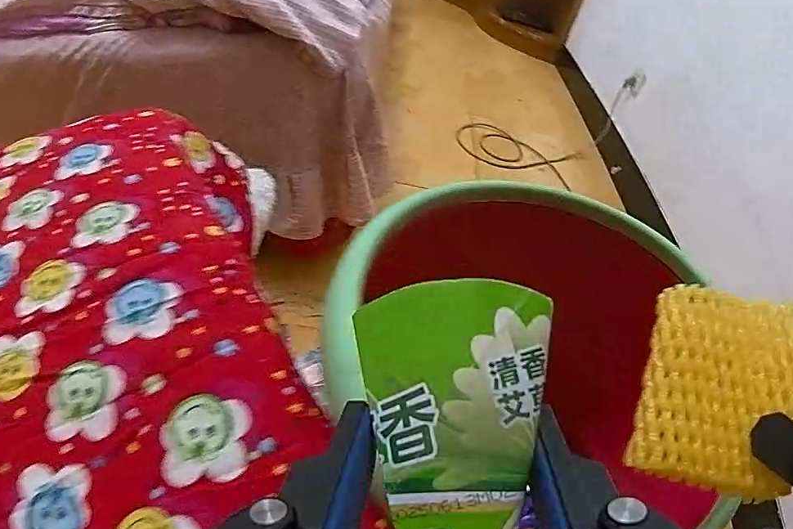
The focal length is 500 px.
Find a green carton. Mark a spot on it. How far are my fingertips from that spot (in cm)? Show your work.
Where the fingertips would meet: at (454, 419), depth ≈ 13.1 cm
Green carton: at (454, 394), depth ≈ 10.4 cm
Ahead = object depth - fingertip depth = 10.4 - 13.1 = -2.7 cm
Right of the fingertips ≈ 0.0 cm
Down from the fingertips ≈ -1.2 cm
Total distance = sqrt(ahead^2 + right^2 + down^2) = sqrt((-2.7)^2 + 0.0^2 + (-1.2)^2) = 3.0 cm
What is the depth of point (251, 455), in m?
0.172
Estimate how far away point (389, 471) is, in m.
0.106
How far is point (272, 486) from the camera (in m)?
0.166
